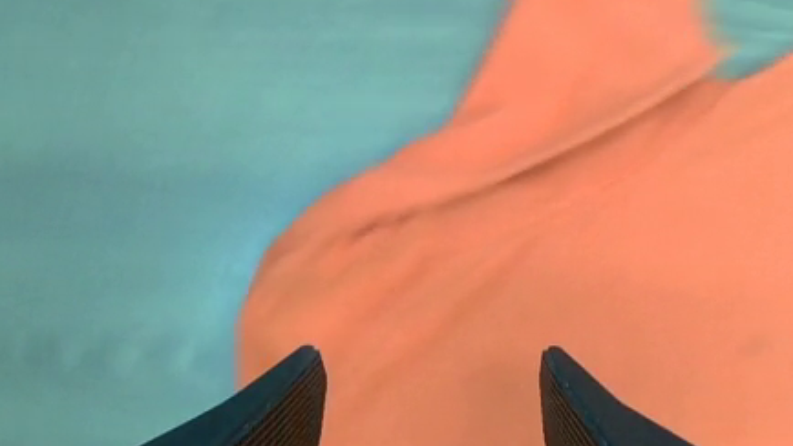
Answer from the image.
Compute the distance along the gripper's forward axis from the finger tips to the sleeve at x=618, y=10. Ignoring sideways offset, the sleeve at x=618, y=10 is ahead of the fingertips along the gripper's axis by 18.0 centimetres.
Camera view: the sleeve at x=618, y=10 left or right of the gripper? The sleeve at x=618, y=10 lies to the gripper's right.
